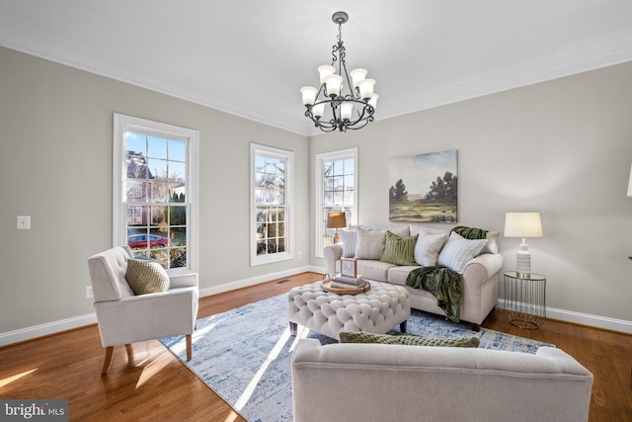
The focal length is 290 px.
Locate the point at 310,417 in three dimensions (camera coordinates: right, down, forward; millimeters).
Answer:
(-16, 604, 859)

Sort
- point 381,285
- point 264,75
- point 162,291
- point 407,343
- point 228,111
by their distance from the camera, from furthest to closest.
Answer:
point 228,111 > point 264,75 > point 381,285 > point 162,291 > point 407,343

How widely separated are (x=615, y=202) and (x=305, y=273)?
14.0 feet

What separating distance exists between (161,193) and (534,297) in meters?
4.64

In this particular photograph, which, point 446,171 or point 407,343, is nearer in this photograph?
point 407,343

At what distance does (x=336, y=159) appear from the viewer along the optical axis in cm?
532

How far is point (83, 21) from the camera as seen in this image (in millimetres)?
2600

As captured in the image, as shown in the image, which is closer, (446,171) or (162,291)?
(162,291)

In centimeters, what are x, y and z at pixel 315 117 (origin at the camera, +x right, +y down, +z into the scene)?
(0, -89, 279)

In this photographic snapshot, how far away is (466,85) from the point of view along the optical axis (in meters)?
3.79

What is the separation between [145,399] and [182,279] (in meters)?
1.15

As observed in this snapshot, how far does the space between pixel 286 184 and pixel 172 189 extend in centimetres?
201

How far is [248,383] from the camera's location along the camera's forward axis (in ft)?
6.86

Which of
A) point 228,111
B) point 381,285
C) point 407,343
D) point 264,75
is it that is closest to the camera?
point 407,343

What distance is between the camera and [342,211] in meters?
5.03

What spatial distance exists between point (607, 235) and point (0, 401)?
521 centimetres

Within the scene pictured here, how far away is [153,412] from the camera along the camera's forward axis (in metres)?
1.81

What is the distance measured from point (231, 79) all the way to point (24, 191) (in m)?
2.44

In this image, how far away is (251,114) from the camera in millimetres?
4578

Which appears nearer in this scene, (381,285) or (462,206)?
(381,285)

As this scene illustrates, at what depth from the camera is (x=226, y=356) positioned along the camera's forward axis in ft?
8.08

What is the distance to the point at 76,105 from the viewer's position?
119 inches

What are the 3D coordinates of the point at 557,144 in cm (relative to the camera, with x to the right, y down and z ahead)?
(267, -73, 324)
